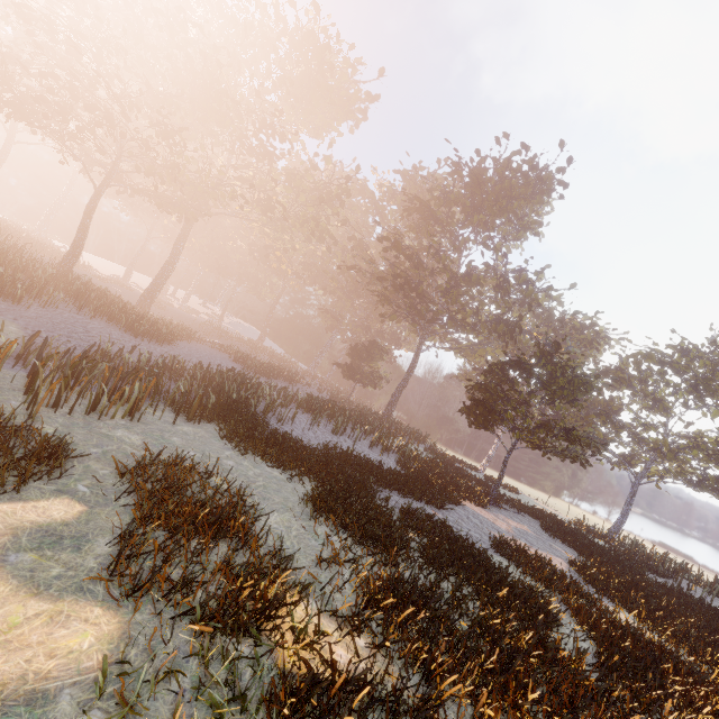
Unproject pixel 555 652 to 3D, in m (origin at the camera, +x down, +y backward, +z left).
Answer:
(5.10, -6.27, -3.42)

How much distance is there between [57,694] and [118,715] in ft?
1.63

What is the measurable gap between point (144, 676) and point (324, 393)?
41.7 meters

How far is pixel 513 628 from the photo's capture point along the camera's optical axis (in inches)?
273

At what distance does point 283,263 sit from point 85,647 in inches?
2064

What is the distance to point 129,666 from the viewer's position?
10.8 ft

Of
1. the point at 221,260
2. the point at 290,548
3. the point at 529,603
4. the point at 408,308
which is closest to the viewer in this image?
the point at 290,548

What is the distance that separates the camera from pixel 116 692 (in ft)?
9.52

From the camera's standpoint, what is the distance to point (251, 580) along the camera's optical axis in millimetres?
4707

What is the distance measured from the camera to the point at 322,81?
3844 centimetres

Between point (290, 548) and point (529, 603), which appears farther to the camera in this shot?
point (529, 603)

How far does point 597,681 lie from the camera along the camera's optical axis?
6168mm

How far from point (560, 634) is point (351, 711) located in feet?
19.3

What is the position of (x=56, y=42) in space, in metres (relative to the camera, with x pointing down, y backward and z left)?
(-19.68, -22.30, 18.78)

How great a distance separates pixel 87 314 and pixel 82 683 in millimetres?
24599

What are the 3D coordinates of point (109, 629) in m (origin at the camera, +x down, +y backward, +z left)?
(2.66, -3.54, 2.46)

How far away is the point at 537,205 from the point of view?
106ft

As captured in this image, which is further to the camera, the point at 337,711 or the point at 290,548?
the point at 290,548

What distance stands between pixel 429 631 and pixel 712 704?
586 centimetres

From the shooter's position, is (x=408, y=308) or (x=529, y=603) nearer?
(x=529, y=603)

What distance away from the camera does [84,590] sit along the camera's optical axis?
3850mm

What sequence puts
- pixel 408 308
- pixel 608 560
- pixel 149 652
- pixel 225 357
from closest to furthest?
pixel 149 652, pixel 608 560, pixel 408 308, pixel 225 357

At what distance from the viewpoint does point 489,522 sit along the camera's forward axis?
47.3ft
